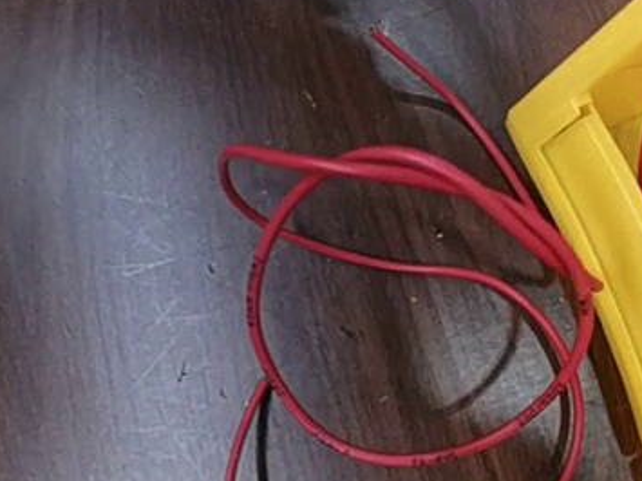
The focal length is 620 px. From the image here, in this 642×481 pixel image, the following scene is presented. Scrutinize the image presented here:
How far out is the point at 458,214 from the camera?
0.201 meters

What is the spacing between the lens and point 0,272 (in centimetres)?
22.9

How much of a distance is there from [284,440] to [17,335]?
11.5 centimetres

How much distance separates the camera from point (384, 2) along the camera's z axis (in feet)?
0.717

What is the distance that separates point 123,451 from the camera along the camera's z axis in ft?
0.681

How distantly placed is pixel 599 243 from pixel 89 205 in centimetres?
18.1

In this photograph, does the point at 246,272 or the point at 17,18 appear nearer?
the point at 246,272

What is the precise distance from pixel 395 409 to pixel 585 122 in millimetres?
107

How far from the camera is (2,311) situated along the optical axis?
226 mm

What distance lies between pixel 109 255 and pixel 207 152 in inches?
2.10

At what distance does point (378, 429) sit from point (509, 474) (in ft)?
0.148

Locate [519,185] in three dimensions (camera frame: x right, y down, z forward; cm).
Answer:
(6.6, -1.8, 19.7)

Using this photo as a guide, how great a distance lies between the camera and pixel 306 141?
215 millimetres

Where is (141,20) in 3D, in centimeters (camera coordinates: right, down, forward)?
(-7.5, -9.0, 23.7)

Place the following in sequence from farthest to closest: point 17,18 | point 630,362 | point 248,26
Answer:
point 17,18
point 248,26
point 630,362

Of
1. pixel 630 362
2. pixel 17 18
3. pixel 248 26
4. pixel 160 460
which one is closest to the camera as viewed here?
pixel 630 362

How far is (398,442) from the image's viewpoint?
19.2 centimetres

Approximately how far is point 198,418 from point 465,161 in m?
0.127

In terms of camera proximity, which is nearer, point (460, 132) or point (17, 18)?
point (460, 132)

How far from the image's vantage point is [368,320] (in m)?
0.200

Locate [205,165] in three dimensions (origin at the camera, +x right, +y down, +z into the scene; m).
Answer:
(-0.042, -0.027, 0.220)

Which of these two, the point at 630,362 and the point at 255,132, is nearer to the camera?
the point at 630,362

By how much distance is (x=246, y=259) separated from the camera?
21.1 centimetres
